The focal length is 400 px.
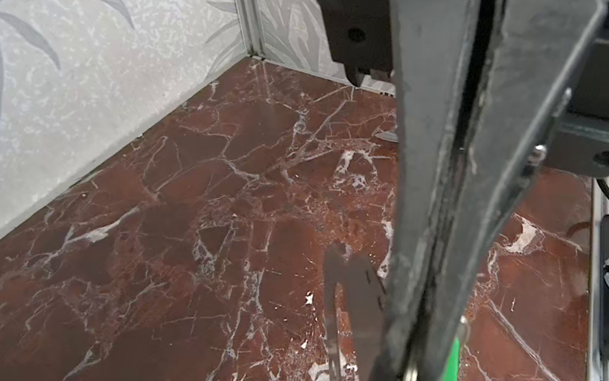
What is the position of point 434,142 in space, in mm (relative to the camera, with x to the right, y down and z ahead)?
(26, -9, 77)

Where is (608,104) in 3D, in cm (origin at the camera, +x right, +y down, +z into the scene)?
(8.8, -2.3, 10.0)

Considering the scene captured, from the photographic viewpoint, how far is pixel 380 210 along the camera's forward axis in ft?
1.88

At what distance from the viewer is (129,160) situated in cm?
70.4

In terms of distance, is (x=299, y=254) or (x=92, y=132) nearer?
(x=299, y=254)

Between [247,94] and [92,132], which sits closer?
[92,132]

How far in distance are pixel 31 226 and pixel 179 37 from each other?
367 millimetres

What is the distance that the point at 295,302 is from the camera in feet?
1.65

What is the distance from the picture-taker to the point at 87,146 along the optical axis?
72.4cm

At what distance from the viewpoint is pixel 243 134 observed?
71.9 cm

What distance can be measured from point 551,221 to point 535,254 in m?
0.06

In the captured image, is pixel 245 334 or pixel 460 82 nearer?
pixel 460 82

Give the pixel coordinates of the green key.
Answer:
[449,370]

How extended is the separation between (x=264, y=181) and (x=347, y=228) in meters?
0.15

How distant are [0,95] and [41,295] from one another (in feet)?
0.81

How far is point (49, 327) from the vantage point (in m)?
0.53

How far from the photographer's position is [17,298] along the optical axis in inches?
22.13

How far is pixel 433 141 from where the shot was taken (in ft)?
0.25
